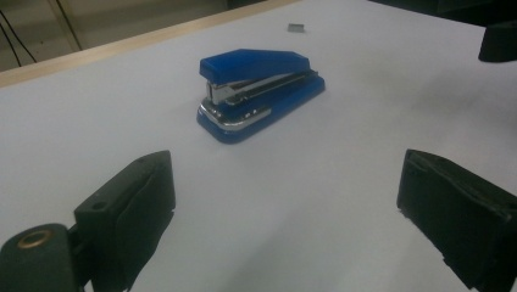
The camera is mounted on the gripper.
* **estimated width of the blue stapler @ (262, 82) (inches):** 2.7
